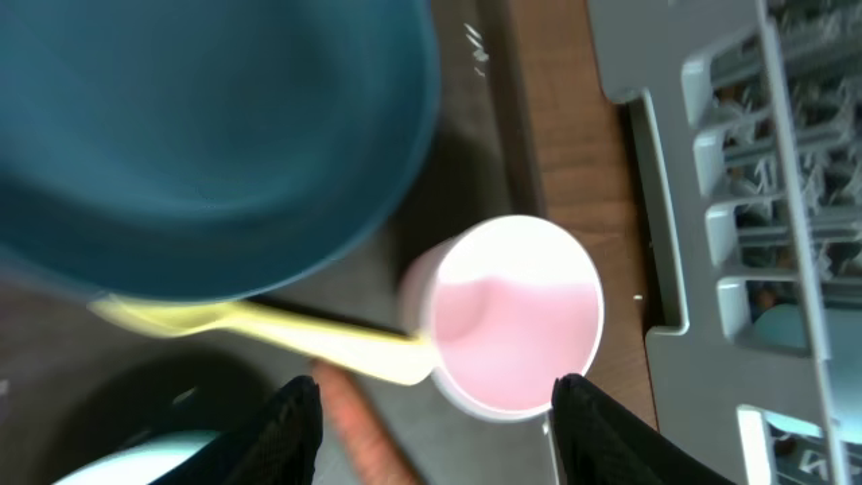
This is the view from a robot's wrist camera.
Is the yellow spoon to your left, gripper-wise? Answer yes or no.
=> yes
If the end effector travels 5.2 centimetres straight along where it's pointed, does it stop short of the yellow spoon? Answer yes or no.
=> yes
